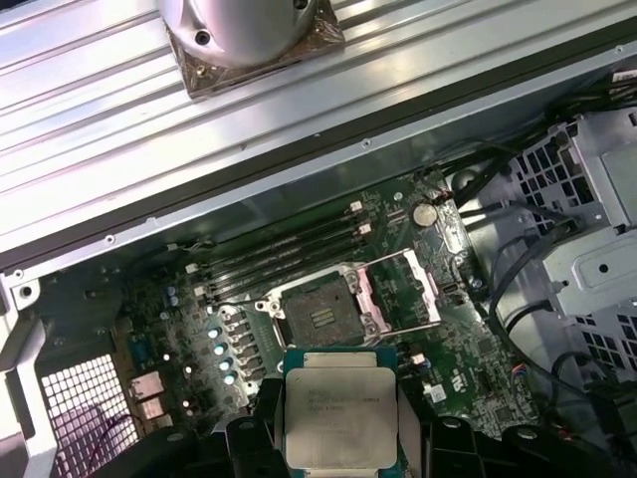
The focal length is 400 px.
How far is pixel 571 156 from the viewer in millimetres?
272

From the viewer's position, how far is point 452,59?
374 millimetres

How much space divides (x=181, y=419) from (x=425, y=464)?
0.270 metres

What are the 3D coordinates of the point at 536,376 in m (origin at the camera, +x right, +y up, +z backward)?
(0.194, -0.117, -0.343)

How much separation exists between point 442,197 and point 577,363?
19.1 cm

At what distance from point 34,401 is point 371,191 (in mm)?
276

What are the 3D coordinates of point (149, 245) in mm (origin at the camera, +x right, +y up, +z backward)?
(-116, -1, -275)

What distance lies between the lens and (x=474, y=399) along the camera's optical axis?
331mm

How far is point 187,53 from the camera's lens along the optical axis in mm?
372

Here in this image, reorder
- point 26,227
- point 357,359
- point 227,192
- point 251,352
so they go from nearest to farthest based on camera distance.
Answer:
point 357,359 → point 227,192 → point 251,352 → point 26,227

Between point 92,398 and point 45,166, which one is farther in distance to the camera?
point 45,166

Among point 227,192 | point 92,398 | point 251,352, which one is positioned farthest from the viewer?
point 251,352

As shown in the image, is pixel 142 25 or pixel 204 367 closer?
pixel 204 367

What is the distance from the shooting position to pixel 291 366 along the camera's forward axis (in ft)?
0.506

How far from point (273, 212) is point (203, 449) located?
8.75 inches

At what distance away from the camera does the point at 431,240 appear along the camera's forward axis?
34.3 centimetres

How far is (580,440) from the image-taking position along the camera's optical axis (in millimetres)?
315

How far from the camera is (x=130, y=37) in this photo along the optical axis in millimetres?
385

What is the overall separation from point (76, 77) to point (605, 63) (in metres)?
0.429

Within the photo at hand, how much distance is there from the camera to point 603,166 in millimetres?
264

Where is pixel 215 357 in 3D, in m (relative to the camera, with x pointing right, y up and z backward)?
(-0.086, -0.097, -0.339)

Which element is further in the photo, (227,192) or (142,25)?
(142,25)

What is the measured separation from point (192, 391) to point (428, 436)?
0.892 ft
